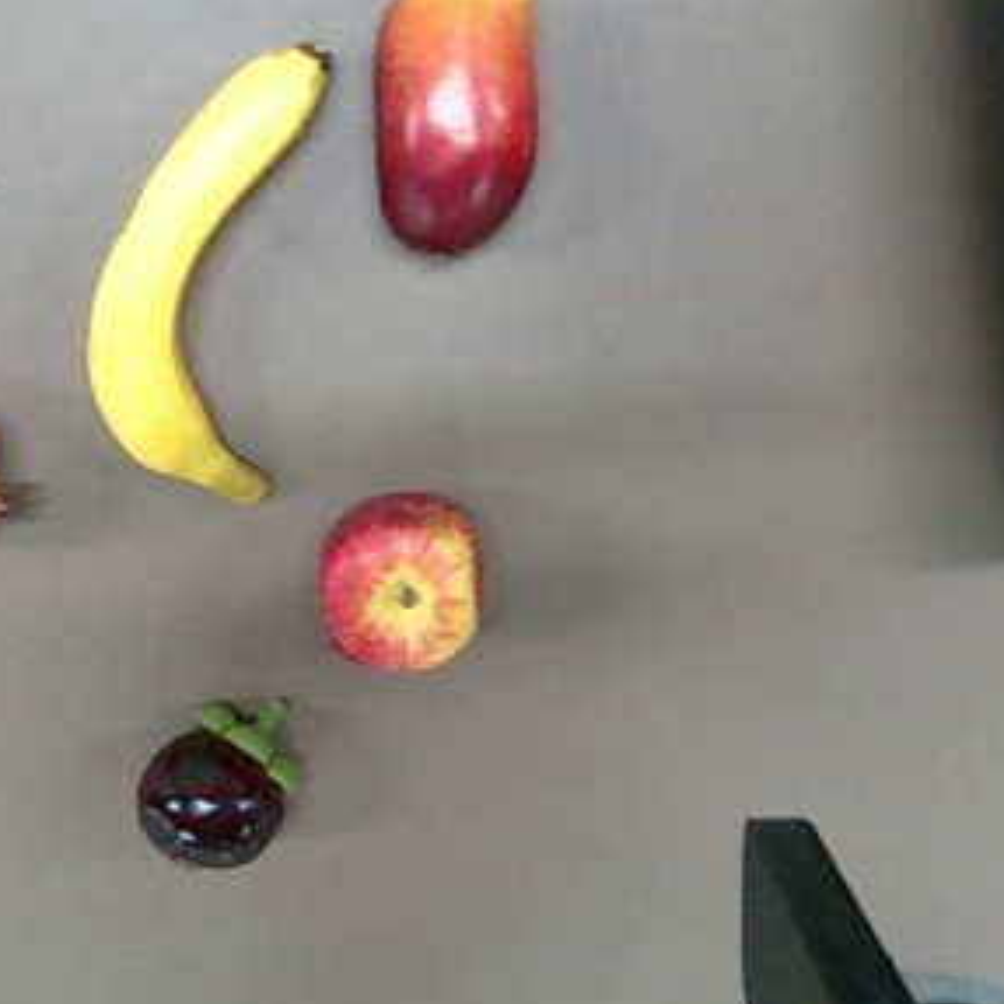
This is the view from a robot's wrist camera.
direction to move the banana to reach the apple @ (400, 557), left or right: right
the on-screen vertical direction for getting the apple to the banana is up
